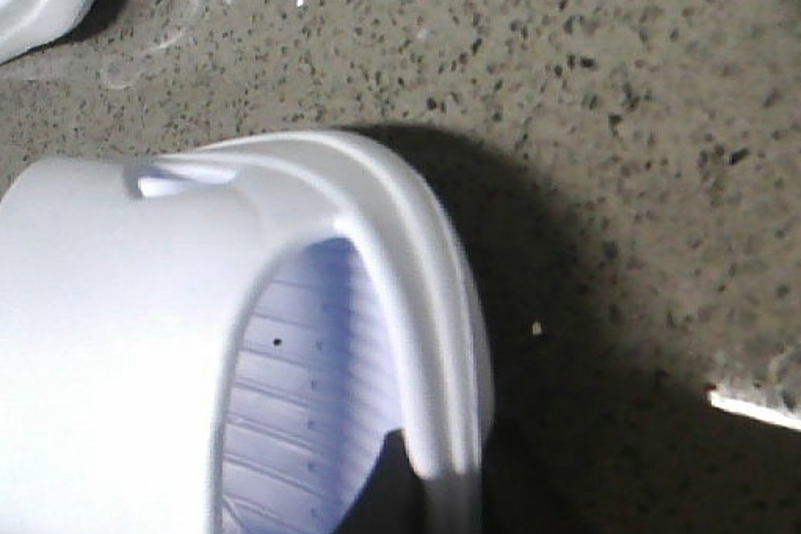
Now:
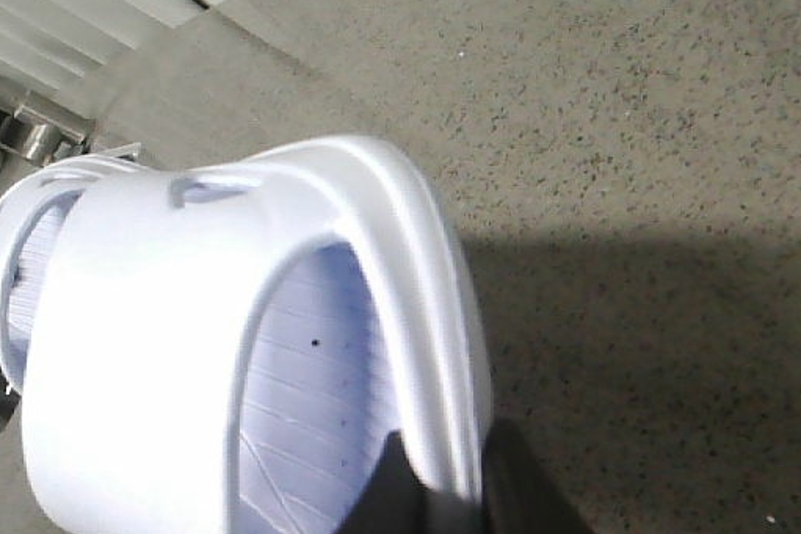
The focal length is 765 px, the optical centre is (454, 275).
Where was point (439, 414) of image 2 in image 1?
moved
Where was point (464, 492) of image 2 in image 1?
moved
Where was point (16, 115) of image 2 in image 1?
out of view
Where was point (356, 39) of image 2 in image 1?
out of view
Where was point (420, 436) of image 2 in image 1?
moved
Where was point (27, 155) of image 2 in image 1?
out of view
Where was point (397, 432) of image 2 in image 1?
moved
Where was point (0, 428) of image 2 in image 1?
out of view
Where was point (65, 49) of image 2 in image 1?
out of view
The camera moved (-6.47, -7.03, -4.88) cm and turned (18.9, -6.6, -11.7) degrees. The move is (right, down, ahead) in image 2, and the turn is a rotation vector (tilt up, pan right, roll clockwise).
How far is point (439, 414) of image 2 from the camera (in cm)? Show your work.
Match in image 1: it moved, so can't triangulate
Depth by eye ≈ 10.1 cm
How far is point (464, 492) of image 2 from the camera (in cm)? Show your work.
Match in image 1: it moved, so can't triangulate
Depth by eye ≈ 9.4 cm
